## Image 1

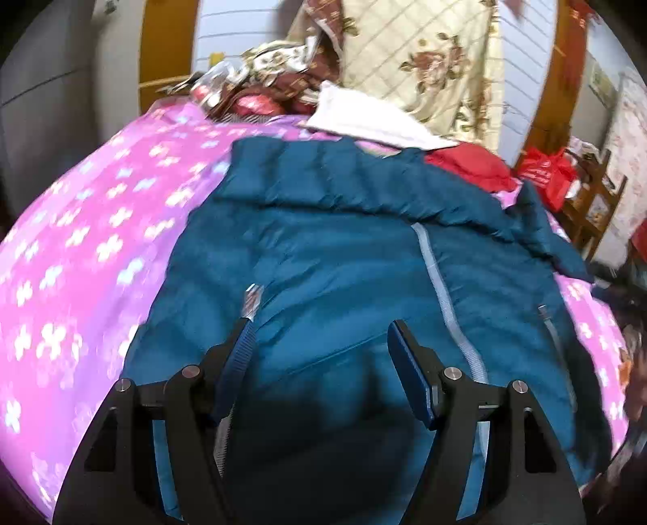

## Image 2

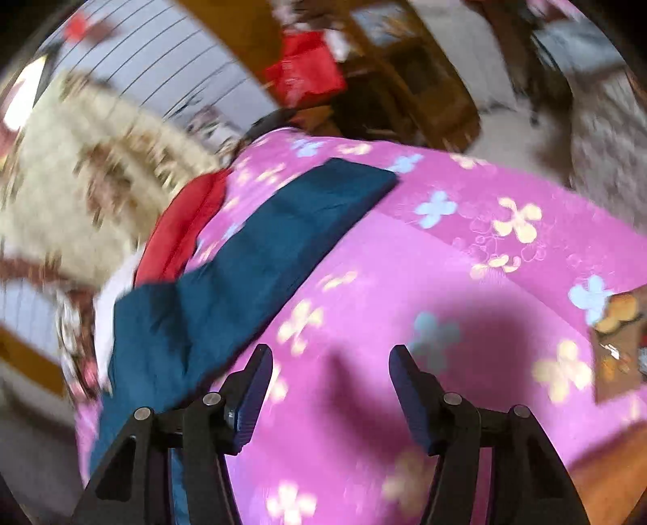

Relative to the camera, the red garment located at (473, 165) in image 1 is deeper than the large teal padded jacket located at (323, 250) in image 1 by 32.9 cm.
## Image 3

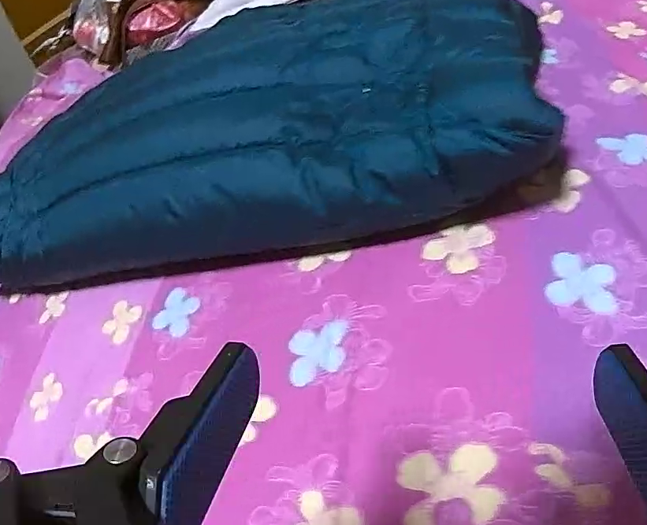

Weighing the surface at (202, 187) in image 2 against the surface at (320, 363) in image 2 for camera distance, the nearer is the surface at (320, 363) in image 2.
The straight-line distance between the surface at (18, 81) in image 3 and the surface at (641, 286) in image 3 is 193.6 cm.
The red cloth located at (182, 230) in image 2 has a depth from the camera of 48.7 cm.
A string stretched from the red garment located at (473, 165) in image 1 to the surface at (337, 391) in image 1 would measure 70.8 cm.
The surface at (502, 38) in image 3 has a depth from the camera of 26.1 cm.
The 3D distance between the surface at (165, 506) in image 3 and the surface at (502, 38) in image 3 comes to 29.4 cm.
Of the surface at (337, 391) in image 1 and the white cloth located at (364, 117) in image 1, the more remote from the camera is the white cloth located at (364, 117) in image 1.
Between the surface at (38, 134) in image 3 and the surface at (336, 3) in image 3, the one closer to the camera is the surface at (336, 3) in image 3.
